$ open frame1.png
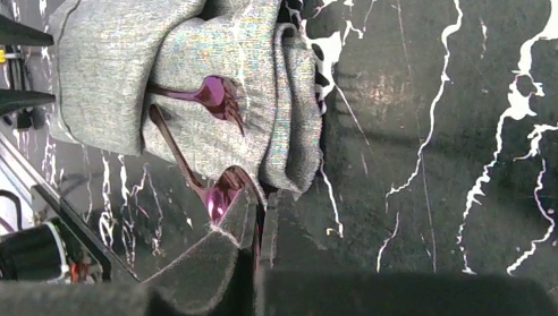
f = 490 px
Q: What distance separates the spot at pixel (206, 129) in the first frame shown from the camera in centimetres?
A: 27.0 cm
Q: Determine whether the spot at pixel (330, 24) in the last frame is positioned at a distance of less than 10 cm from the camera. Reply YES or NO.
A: NO
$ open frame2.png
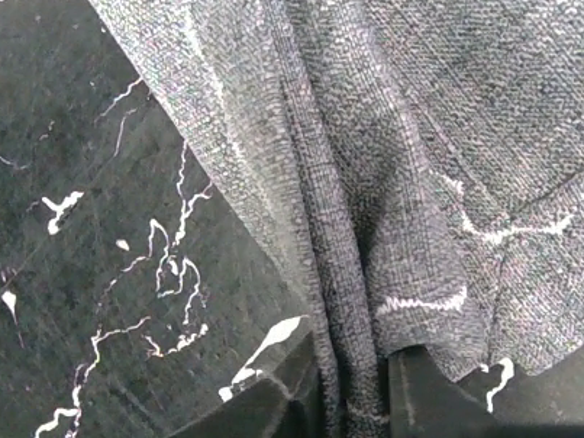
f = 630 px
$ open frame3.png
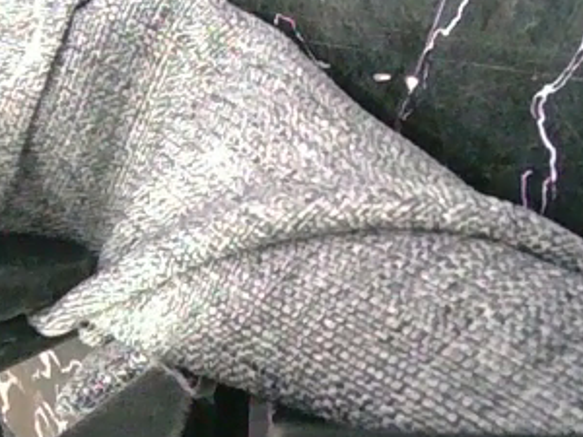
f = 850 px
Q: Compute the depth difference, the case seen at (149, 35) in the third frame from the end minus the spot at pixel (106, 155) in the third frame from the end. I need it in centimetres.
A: -16.5 cm
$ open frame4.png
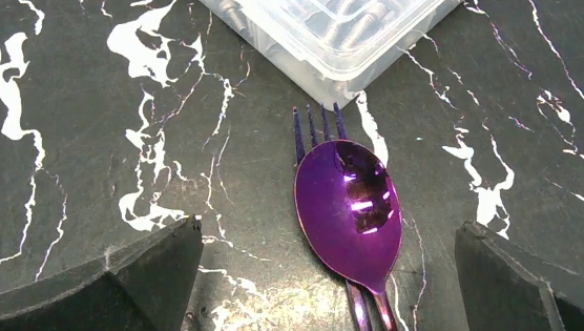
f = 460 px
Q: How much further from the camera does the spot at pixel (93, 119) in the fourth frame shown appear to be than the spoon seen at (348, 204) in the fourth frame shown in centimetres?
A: 3.6 cm
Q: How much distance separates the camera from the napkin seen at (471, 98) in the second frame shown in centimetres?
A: 13.0 cm
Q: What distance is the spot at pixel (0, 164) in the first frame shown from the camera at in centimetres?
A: 72.4 cm
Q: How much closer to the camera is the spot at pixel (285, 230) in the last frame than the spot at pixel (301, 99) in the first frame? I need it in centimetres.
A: 4.6 cm
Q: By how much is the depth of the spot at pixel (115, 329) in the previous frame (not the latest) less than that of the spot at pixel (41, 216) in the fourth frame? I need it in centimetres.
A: 6.3 cm
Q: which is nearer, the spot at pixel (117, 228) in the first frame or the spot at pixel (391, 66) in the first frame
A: the spot at pixel (391, 66) in the first frame
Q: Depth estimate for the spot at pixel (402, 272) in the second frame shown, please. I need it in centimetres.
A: 12.2 cm
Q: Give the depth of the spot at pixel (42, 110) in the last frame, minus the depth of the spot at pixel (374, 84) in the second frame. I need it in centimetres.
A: 7.4 cm
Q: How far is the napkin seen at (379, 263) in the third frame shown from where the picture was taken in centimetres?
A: 9.6 cm
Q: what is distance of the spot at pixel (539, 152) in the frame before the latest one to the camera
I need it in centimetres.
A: 10.6 cm
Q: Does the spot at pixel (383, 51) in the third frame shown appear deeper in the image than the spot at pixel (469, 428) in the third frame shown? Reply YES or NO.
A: YES
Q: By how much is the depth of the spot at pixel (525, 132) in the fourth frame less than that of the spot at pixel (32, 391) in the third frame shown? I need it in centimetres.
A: 9.9 cm
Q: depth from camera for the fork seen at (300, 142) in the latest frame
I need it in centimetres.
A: 19.1 cm
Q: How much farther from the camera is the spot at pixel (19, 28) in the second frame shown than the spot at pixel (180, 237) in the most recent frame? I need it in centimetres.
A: 3.8 cm
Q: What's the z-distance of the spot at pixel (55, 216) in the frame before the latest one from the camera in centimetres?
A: 13.3 cm
